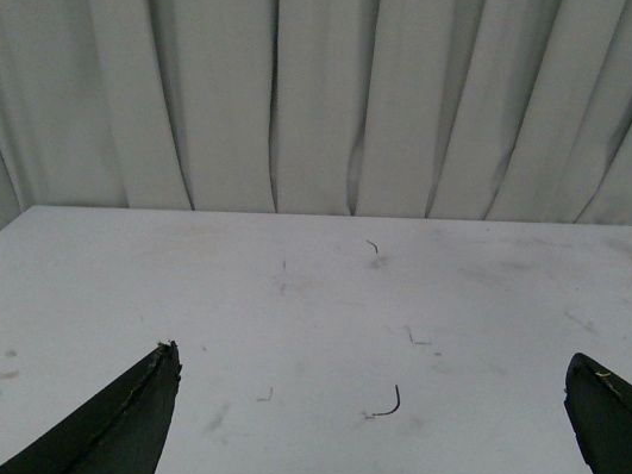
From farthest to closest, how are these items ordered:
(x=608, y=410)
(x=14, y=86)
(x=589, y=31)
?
1. (x=14, y=86)
2. (x=589, y=31)
3. (x=608, y=410)

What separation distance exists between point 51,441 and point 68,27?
0.618 metres

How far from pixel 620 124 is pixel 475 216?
0.717ft

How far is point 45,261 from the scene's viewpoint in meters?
0.590

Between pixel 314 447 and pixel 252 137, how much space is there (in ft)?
1.327

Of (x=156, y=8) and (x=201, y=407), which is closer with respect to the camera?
(x=201, y=407)

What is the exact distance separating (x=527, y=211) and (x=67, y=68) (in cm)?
64.8

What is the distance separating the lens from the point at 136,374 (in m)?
0.086

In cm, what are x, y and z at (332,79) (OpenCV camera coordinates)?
(2.0, -19.1, 58.1)

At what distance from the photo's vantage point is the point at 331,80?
582mm

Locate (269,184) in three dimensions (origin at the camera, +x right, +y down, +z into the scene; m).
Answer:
(-0.065, -0.075, 0.676)

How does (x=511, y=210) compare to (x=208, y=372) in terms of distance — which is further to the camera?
(x=511, y=210)

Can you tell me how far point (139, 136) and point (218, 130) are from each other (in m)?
0.104

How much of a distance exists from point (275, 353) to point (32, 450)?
40.2 centimetres

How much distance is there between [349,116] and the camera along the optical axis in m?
0.608

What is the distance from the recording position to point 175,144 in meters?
0.652

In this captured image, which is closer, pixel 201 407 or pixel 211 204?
pixel 201 407

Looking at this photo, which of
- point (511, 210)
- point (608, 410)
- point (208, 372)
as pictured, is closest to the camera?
point (608, 410)

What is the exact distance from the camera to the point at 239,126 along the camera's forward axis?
623 mm

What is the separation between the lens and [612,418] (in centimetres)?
8.3

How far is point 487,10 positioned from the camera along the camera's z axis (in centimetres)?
52.8

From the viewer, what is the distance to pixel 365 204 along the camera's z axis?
2.270 feet

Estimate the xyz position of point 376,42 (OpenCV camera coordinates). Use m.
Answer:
(0.070, -0.224, 0.551)
